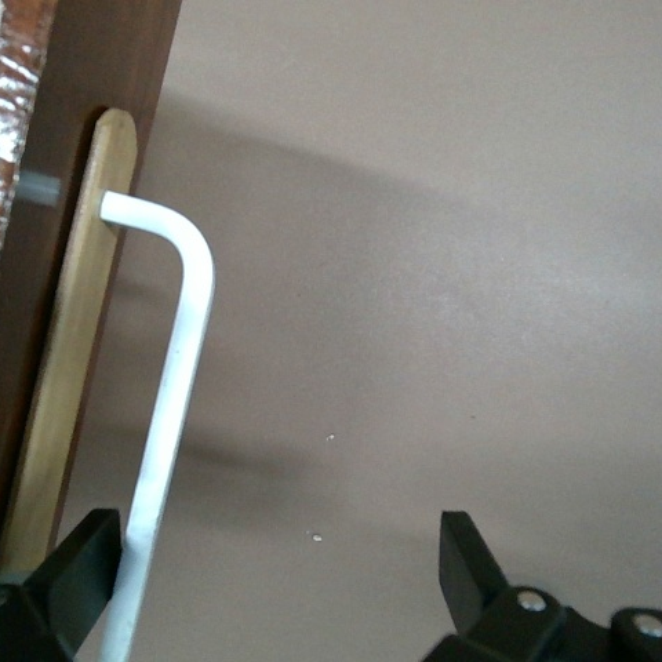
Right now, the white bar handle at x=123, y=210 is 106 millimeters from the gripper tips.
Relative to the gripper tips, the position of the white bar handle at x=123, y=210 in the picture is higher.
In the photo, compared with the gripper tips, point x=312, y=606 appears lower.
